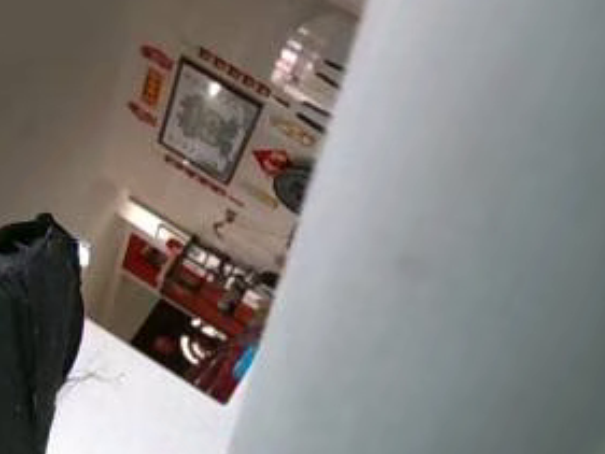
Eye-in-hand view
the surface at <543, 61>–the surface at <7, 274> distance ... 3 inches
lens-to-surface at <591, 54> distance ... 4 inches
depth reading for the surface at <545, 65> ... 4 inches
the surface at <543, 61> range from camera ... 4 inches
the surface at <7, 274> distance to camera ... 3 inches
